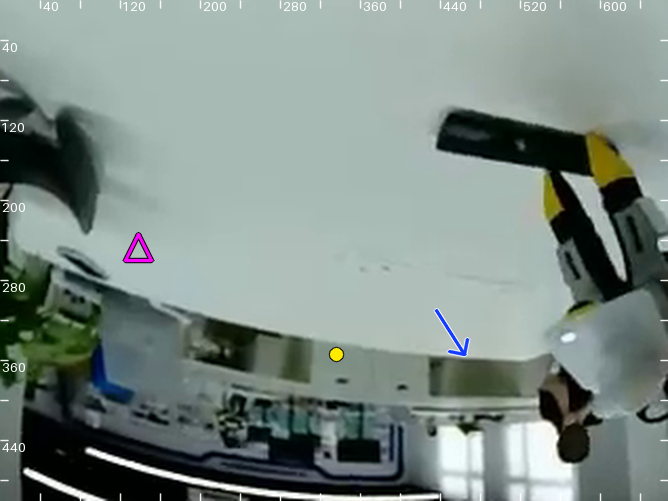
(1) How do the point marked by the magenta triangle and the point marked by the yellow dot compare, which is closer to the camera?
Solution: the point marked by the magenta triangle
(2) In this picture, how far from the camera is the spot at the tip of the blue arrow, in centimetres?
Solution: 116.6 centimetres
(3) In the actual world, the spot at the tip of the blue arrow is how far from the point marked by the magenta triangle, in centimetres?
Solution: 86.7 centimetres
